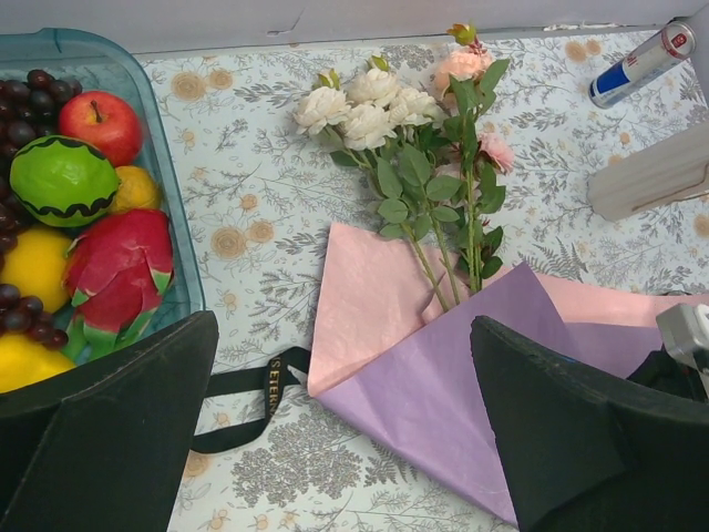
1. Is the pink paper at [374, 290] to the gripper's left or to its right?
right
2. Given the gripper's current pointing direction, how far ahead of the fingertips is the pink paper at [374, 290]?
246 millimeters
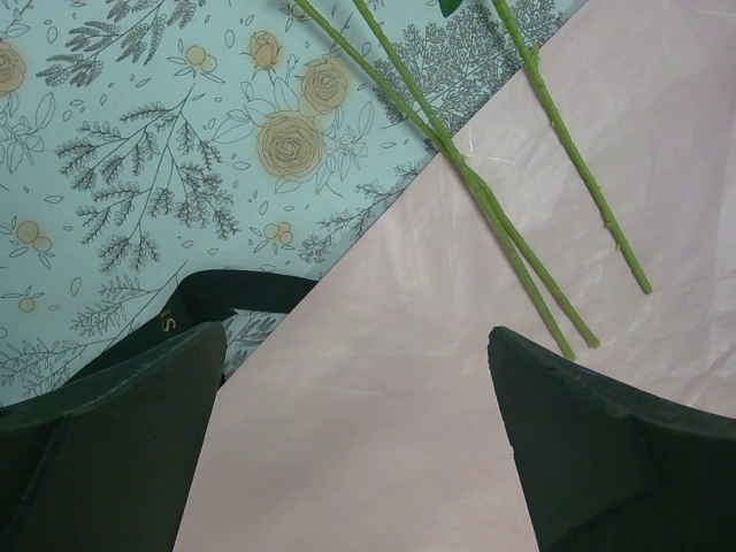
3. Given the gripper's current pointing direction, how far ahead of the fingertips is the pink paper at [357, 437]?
29 millimeters
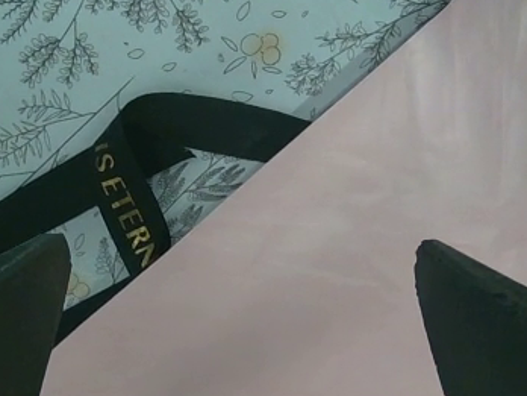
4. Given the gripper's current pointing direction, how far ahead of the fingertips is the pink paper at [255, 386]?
28 millimeters
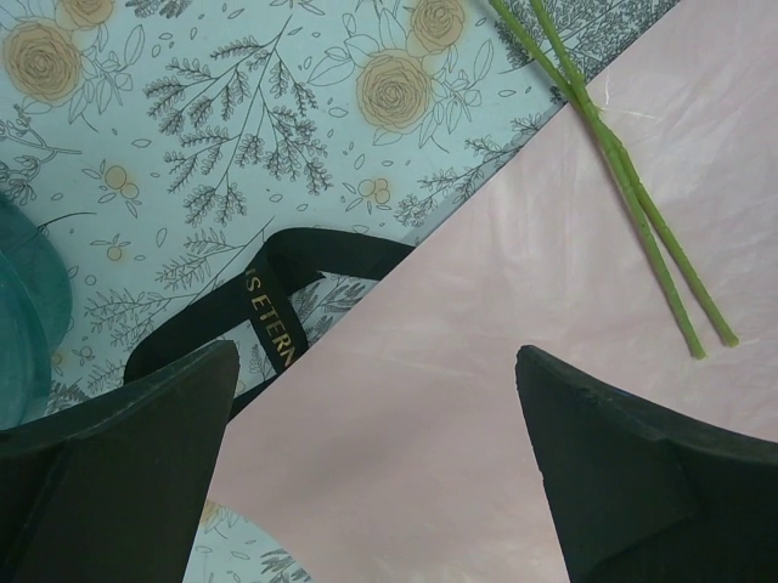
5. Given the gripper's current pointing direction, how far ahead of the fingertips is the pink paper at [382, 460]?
30 millimeters
